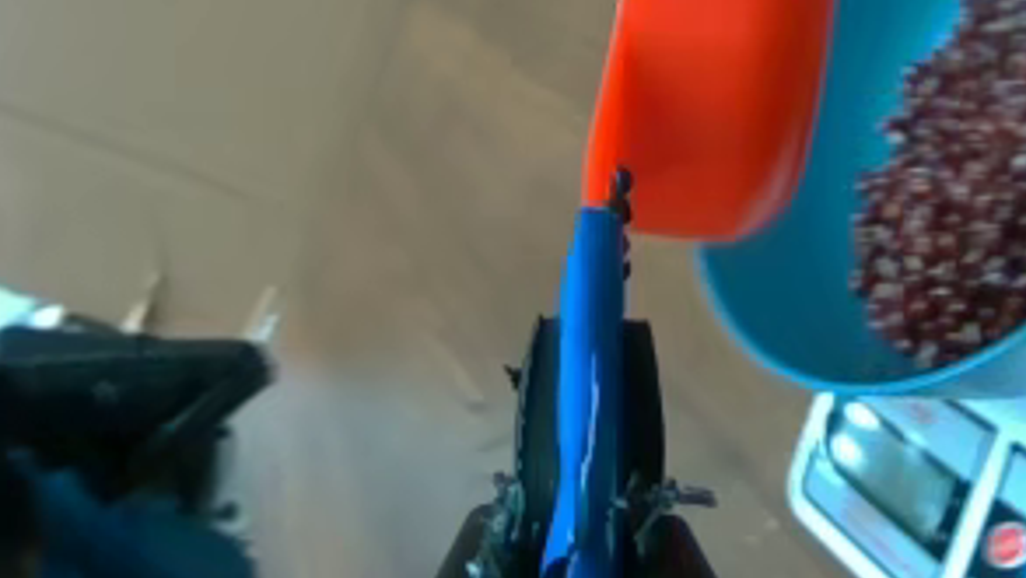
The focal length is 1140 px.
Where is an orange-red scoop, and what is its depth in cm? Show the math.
Position in the image: (705, 110)
Edge pixels: (618, 20), (823, 64)
Span in pixels = √((823 − 618)² + (64 − 20)²) = 210 px
Actual span ≈ 3.1 cm
Depth = focal length × actual span ÷ span in pixels = 1140 × 3.1 ÷ 210 = 16.8 cm
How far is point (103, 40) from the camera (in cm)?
92.2
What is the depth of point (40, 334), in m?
0.333
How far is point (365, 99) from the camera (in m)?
1.020
